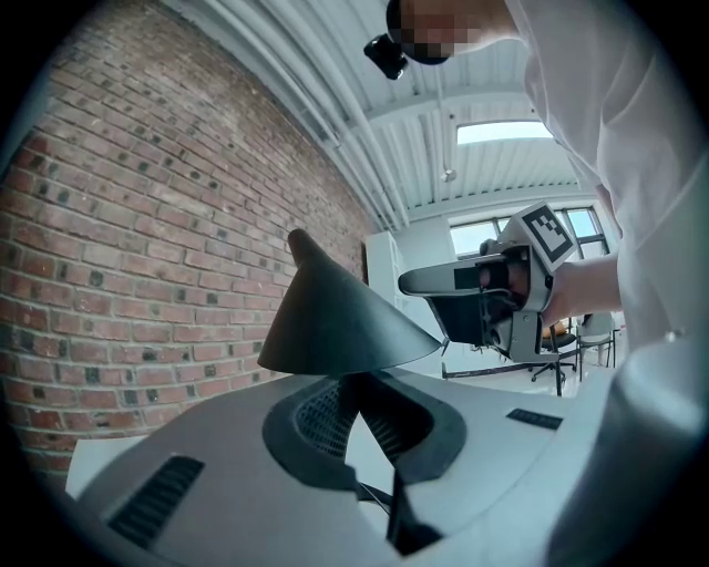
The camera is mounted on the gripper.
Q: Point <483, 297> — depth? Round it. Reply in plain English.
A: Looks like 0.17 m.
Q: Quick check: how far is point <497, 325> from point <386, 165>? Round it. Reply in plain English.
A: It's about 1.83 m.
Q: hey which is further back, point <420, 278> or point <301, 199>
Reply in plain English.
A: I think point <301, 199>.
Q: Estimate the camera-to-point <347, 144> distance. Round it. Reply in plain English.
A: About 1.23 m from the camera.
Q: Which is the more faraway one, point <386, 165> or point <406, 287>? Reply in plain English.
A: Point <386, 165> is the more distant one.
